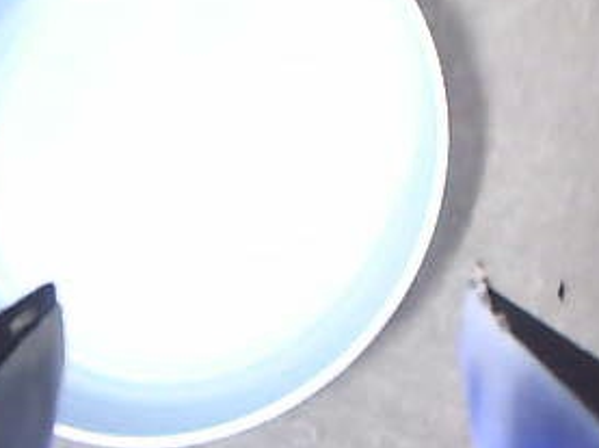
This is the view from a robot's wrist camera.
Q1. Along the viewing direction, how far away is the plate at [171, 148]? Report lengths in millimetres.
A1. 350 mm

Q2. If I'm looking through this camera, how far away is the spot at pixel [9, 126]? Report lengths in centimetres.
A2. 36.5 cm

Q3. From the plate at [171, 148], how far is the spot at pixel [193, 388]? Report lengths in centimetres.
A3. 8.4 cm

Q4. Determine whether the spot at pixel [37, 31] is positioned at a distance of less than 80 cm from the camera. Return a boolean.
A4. true

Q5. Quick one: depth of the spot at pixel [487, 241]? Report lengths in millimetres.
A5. 324 mm

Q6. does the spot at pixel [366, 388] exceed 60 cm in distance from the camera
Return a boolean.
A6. false

